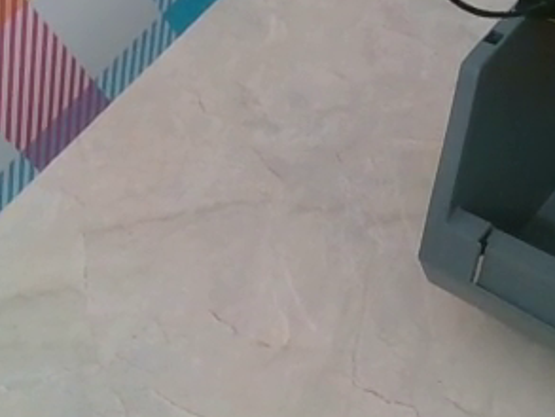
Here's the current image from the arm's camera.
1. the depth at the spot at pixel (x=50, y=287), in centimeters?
50.5 cm
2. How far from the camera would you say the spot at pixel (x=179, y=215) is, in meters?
0.496 m
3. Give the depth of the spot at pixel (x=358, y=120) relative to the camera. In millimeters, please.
480 mm
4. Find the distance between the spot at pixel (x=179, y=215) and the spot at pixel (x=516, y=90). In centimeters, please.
25.0 cm
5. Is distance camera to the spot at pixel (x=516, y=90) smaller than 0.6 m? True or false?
true
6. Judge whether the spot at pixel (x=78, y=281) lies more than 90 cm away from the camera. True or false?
false
